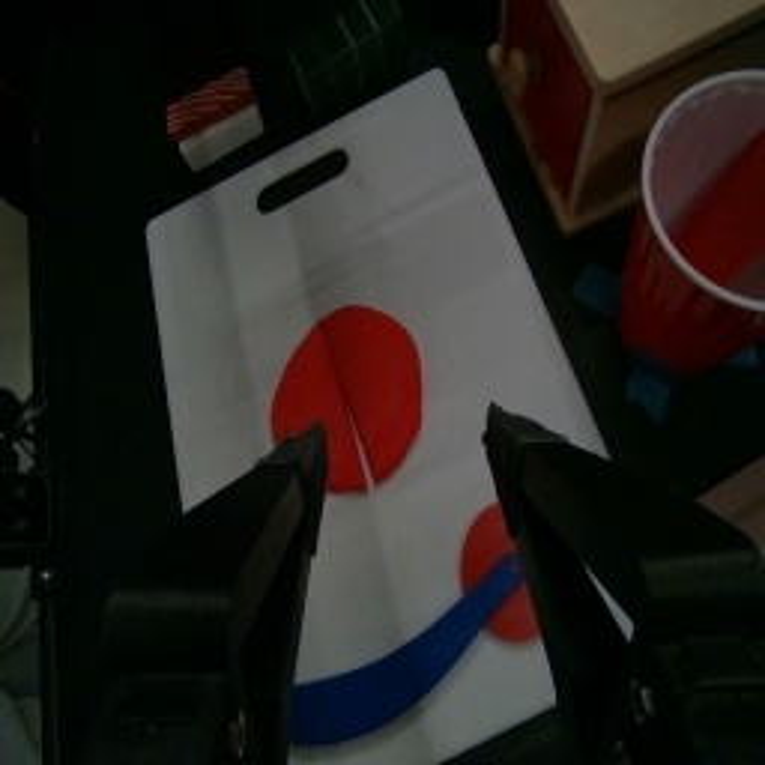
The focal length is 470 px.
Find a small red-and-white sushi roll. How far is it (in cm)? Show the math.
Pixel: (213, 115)
Endpoints: (174, 143), (255, 98)
Span in pixels = sqrt((255 - 174)^2 + (143 - 98)^2) = 93 px
Physical span ≈ 8.0 cm
Distance = focal length * physical span / span in pixels = 470 * 8.0 / 93 = 40.4 cm
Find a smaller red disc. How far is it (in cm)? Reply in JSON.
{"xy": [503, 554], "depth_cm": 29.8}
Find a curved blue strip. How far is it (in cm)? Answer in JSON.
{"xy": [389, 682], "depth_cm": 28.6}
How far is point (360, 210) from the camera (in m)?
0.40
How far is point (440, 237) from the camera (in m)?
0.38
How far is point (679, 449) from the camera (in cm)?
30.1
